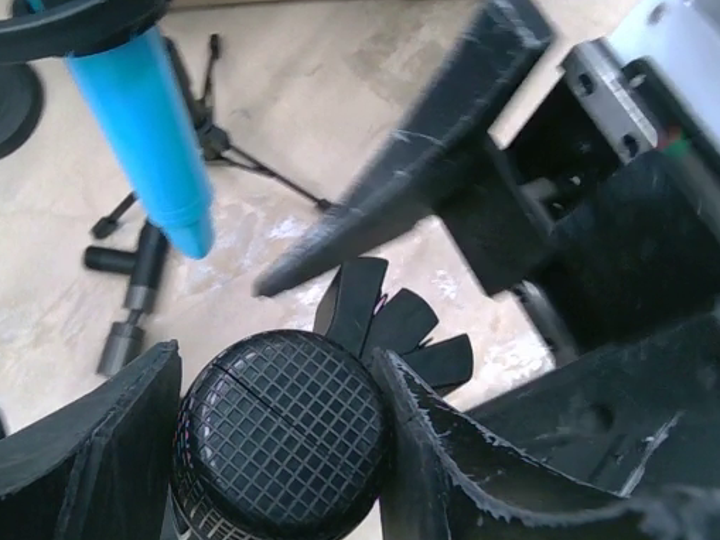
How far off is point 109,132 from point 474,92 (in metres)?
0.134

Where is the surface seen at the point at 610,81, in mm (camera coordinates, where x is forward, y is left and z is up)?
(159, -63, 48)

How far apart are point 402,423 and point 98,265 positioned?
411mm

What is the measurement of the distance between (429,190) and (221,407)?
4.56 inches

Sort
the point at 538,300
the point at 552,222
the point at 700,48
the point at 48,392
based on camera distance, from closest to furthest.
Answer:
the point at 700,48
the point at 552,222
the point at 538,300
the point at 48,392

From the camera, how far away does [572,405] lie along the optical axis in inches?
6.34

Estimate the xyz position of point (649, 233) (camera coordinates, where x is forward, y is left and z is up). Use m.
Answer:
(0.155, -0.071, 0.009)

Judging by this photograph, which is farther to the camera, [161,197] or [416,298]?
[161,197]

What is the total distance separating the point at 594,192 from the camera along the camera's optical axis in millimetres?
166

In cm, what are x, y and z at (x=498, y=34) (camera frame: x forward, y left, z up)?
(15.5, -3.5, 6.0)

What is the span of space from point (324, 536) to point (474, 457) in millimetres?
37

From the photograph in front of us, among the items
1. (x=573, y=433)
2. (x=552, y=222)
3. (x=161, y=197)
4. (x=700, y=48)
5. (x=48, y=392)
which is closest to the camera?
(x=700, y=48)

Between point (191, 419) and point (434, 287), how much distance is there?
0.377m

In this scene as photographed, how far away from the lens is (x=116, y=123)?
0.693ft

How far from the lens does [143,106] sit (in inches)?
8.21

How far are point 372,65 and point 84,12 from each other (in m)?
0.402

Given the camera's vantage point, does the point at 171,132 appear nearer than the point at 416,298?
No

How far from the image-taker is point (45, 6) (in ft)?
0.519

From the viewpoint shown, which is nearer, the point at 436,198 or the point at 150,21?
the point at 150,21

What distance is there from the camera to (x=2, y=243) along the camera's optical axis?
0.474 meters

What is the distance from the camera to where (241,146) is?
49.8cm

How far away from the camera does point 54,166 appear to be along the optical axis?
0.492 meters

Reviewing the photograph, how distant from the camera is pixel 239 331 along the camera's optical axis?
1.511 ft
